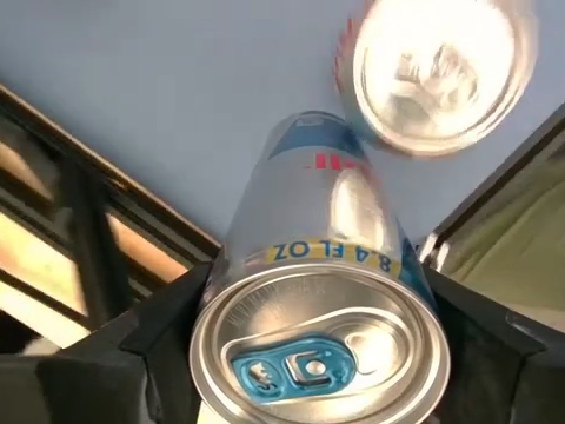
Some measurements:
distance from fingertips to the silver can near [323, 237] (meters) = 0.034
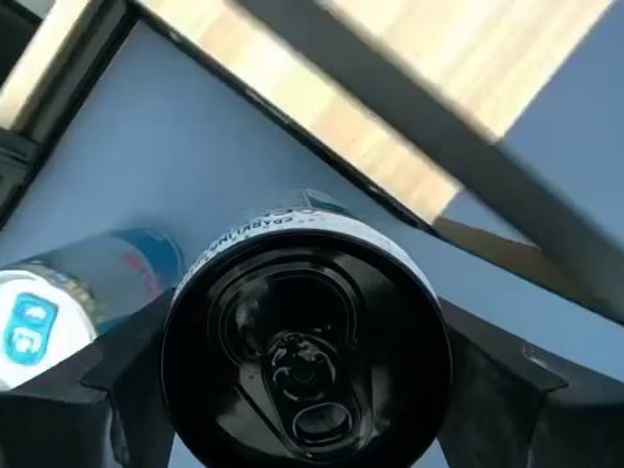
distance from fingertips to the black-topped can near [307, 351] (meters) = 0.032
